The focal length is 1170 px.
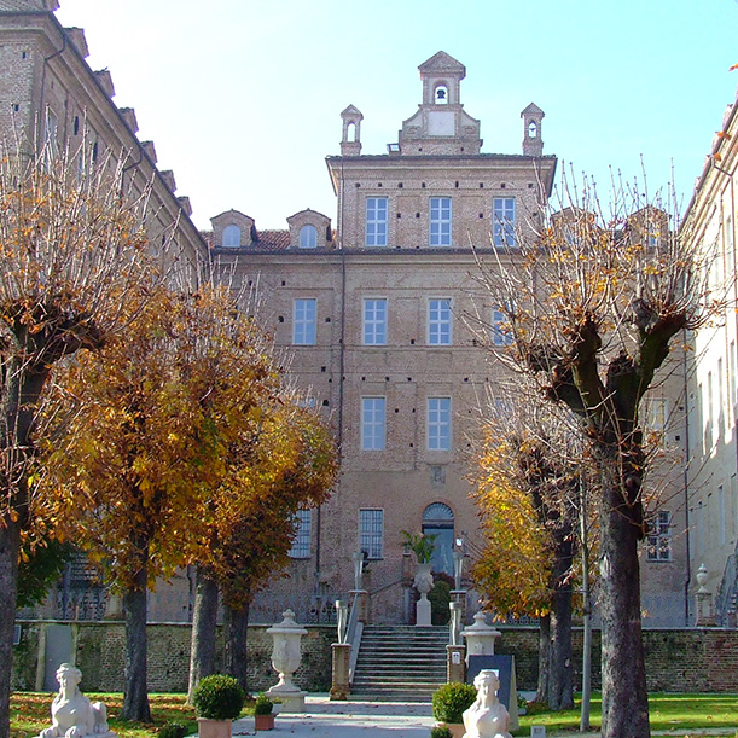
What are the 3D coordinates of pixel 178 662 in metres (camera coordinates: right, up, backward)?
(-4.58, -7.04, -28.08)

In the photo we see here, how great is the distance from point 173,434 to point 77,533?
7.30 feet

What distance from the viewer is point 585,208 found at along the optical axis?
16.0 metres

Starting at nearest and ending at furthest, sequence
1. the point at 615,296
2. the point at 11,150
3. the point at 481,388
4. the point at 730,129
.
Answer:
the point at 615,296 < the point at 11,150 < the point at 730,129 < the point at 481,388

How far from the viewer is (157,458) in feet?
60.3

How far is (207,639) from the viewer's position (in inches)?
924

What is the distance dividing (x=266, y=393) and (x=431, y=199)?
21.8 metres

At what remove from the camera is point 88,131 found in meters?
31.7

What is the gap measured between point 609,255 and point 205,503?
28.6 feet

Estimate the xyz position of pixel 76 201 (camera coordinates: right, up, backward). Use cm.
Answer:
(-397, 228, -1611)

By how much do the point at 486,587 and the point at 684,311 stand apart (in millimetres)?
11668

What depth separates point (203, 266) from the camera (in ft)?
135

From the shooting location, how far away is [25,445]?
1536 centimetres

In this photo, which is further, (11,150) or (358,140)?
(358,140)

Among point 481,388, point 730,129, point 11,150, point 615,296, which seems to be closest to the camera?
point 615,296

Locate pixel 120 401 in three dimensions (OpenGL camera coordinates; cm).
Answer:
(-387, -51, -1834)

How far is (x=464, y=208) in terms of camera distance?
41.5 m

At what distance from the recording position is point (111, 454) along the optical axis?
59.3 ft

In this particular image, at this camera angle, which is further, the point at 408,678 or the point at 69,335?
the point at 408,678

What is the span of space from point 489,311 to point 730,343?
341 inches

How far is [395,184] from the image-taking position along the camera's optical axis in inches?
1653

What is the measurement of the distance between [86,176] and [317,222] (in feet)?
79.2

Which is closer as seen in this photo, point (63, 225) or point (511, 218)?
point (63, 225)
